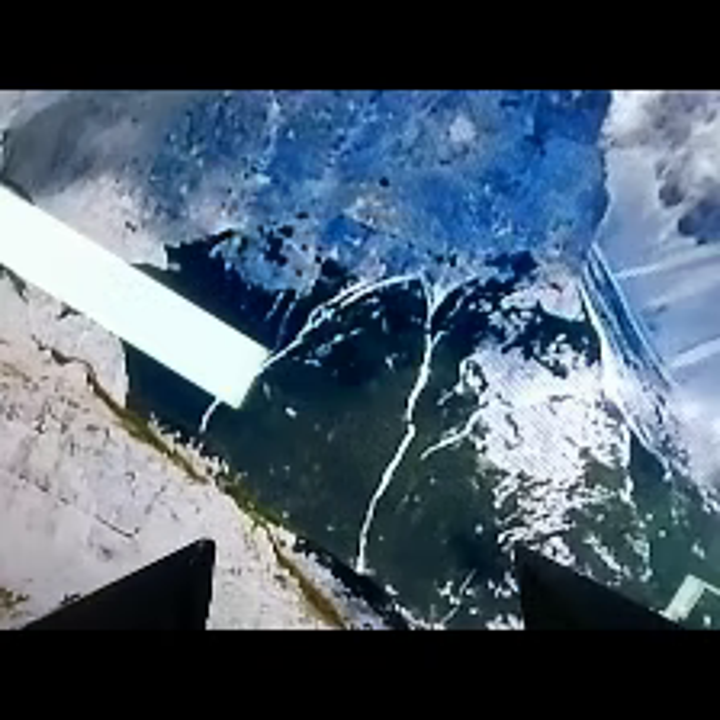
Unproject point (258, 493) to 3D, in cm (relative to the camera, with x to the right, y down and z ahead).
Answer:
(-2.8, 4.7, 37.4)

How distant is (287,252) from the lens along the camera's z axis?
0.357m

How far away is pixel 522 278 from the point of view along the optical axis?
345 mm

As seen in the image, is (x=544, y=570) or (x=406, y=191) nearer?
(x=544, y=570)

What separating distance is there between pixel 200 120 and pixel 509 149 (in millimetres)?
145

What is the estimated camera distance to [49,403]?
381 mm

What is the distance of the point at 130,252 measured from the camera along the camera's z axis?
365 mm

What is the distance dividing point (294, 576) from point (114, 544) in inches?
3.80

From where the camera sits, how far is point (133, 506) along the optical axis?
383 millimetres

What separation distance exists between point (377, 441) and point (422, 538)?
0.173ft

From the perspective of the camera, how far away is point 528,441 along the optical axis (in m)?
0.353

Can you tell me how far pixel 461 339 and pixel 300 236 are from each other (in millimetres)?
92

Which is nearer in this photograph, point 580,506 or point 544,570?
point 544,570

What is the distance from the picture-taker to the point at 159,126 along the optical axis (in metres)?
0.355

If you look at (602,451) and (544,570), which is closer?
(544,570)

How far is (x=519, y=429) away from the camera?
1.159 ft

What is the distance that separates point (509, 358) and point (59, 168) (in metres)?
0.238

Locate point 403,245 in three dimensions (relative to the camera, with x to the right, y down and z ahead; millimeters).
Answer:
(42, -74, 350)

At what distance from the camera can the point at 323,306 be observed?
14.09 inches

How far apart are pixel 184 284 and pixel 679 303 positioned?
23.2 centimetres

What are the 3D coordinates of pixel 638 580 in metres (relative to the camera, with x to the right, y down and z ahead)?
(0.154, 0.085, 0.352)
